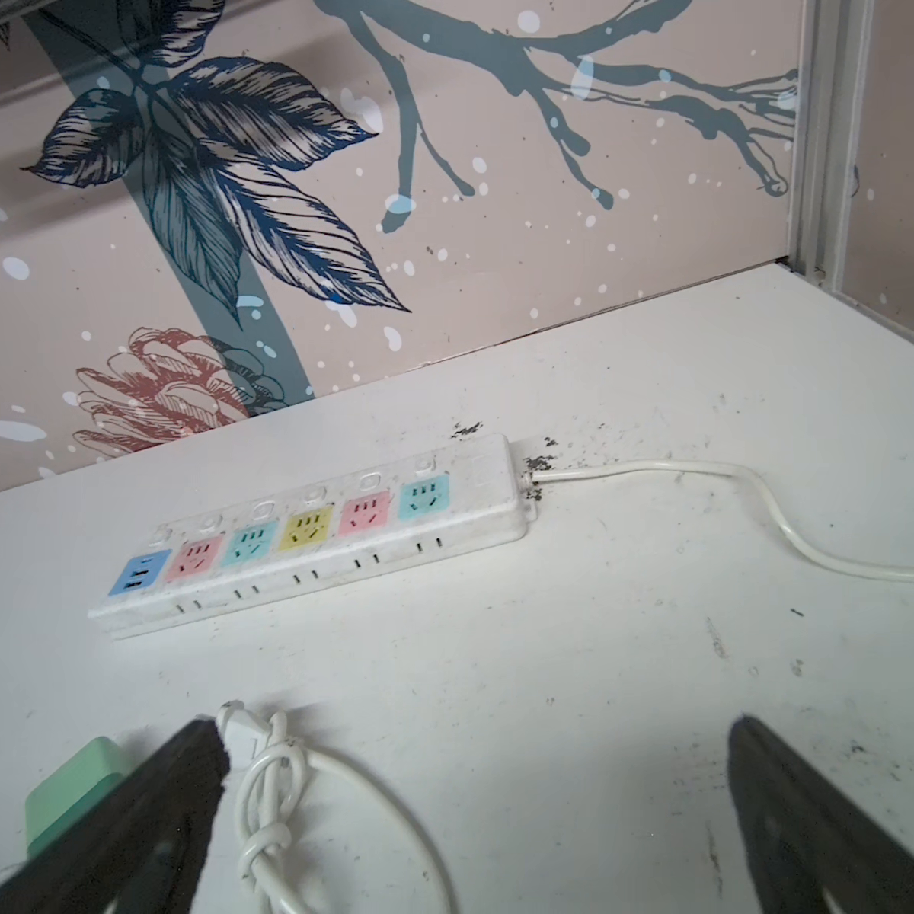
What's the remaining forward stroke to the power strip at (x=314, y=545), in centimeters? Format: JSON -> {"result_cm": 21.0}
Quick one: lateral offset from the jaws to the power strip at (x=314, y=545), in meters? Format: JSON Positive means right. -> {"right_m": -0.099}
